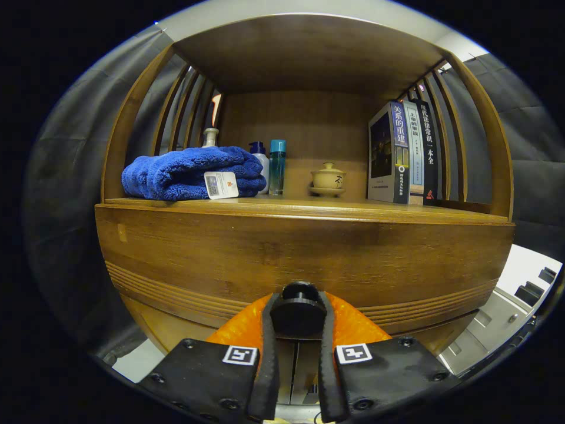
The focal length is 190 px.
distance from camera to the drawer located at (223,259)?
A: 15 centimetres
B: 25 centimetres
A
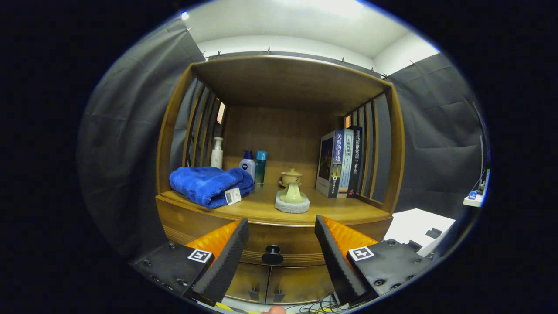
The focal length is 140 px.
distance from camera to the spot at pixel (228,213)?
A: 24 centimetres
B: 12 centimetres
A
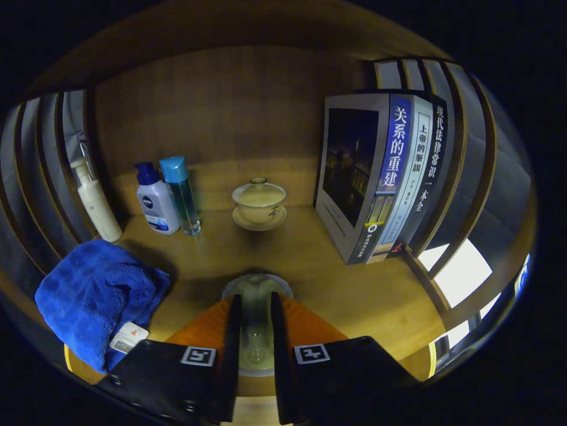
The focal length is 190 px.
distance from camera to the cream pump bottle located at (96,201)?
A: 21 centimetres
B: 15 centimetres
A
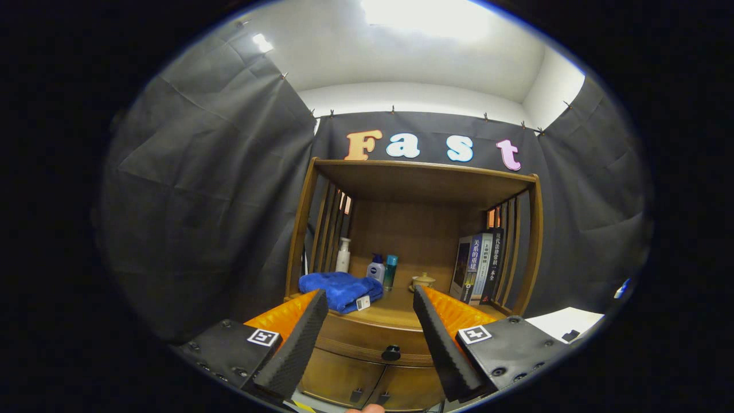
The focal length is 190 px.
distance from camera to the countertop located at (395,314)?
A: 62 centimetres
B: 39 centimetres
B
